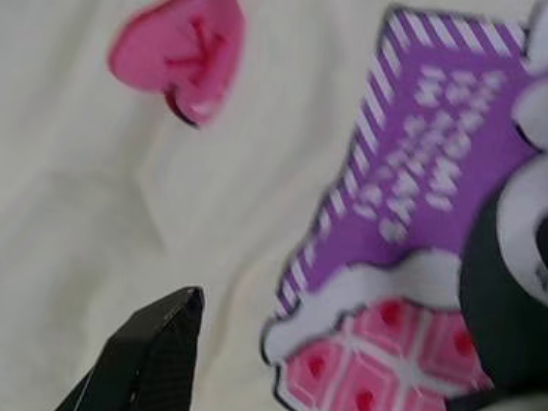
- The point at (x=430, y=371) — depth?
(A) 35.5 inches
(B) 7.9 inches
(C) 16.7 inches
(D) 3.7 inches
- B
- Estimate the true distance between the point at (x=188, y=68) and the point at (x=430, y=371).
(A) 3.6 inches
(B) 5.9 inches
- B
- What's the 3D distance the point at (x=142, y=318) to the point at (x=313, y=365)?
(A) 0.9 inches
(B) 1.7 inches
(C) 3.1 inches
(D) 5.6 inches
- D
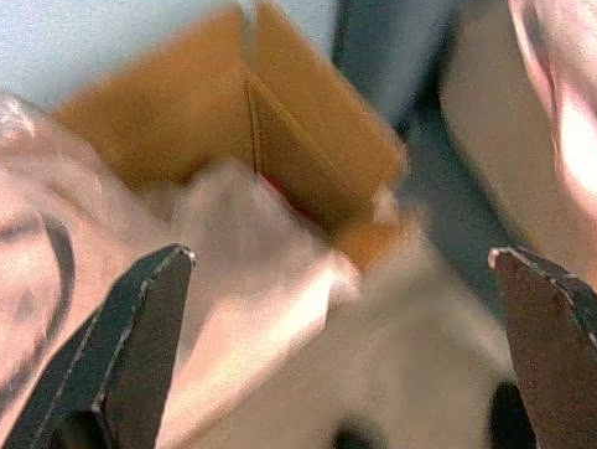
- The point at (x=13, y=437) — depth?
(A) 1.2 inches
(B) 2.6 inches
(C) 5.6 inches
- B
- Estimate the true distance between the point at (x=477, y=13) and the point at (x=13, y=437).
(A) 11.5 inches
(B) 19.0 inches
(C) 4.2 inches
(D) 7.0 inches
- B
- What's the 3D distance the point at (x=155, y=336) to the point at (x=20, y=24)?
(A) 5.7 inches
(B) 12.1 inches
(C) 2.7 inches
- B
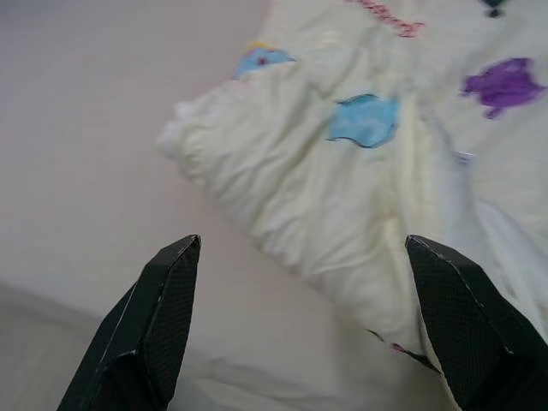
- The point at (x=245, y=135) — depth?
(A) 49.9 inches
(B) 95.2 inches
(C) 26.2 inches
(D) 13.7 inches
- D
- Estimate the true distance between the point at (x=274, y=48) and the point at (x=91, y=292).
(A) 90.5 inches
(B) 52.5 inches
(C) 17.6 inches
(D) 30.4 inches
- C
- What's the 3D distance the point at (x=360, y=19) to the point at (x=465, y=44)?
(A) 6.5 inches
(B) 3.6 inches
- A
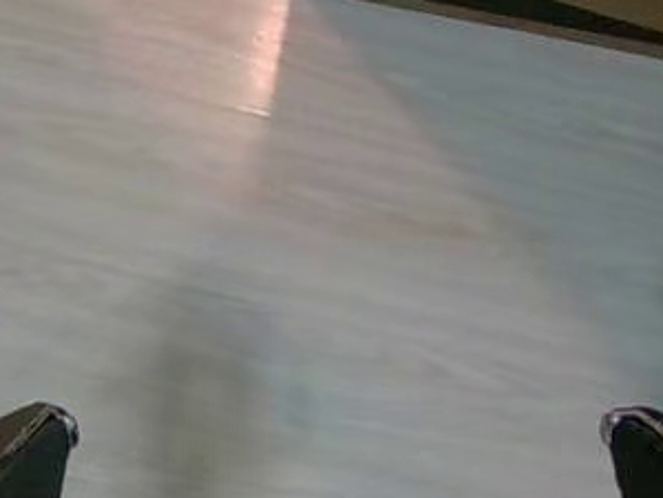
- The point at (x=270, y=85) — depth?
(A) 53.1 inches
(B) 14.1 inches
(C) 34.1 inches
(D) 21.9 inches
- C
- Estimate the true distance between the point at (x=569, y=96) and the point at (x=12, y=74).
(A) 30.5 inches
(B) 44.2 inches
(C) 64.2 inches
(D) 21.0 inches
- D
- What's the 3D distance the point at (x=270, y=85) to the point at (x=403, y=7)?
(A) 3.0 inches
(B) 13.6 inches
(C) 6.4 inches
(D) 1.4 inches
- C
